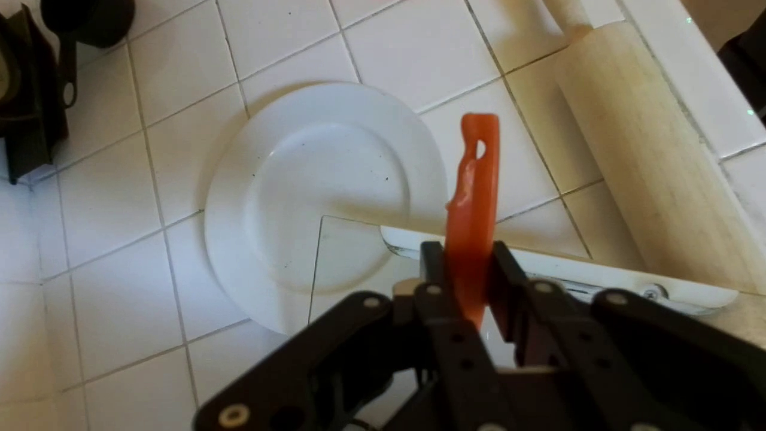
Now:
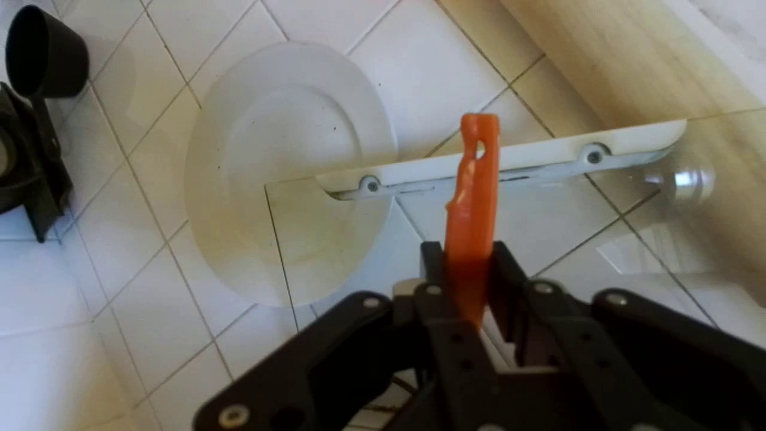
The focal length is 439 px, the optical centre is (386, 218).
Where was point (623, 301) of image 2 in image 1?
on the gripper
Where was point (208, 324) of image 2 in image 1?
[184, 325]
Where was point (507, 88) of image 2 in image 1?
[558, 198]
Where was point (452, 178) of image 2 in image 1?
hidden
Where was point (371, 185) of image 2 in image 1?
hidden
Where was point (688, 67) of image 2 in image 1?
[736, 244]
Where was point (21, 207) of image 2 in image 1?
[2, 140]
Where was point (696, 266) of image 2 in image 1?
hidden
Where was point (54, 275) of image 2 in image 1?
[15, 223]
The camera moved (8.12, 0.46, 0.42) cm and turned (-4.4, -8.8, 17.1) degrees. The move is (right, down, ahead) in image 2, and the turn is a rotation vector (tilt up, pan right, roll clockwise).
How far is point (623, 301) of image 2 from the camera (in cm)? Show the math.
Same point in image 1: it moves with the camera, so can't triangulate
Estimated depth ≈ 11.8 cm
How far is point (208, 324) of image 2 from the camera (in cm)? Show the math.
Same point in image 1: (184, 325)
Lens distortion: small
Corrected for the turn = (184, 325) rotated by (4.4, 8.8, -17.1) degrees = (295, 327)
Shift in x = 295 − 208 = 87 px
Pixels from centre = 295 − 386 = -91 px
Depth = (focal length × move right − pixels from centre × move ahead) ÷ shift = (439 × 8.12 − (-91) × 0.42) ÷ 87 = (3564.68 − (-38.22)) ÷ 87 = 3602.9 ÷ 87 = 41.4 cm
